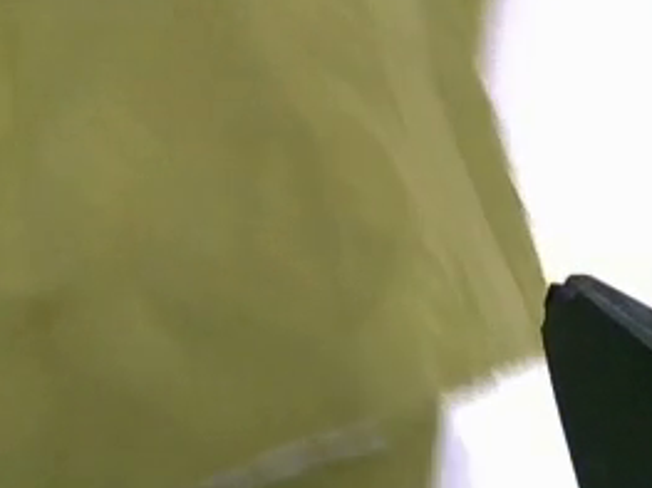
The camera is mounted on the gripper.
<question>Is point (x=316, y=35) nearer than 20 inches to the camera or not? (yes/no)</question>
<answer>Yes.</answer>
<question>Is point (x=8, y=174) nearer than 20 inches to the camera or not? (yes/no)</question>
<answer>Yes.</answer>
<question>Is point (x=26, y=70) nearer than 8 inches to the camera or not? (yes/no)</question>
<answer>No.</answer>
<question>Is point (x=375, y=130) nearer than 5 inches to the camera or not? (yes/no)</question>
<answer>No.</answer>
